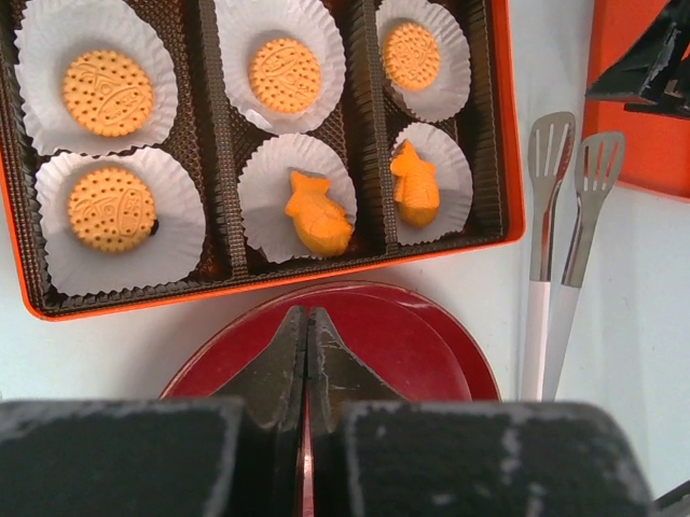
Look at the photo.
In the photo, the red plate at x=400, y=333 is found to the right of the gripper.
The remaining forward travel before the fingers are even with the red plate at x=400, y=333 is 10.5 cm.
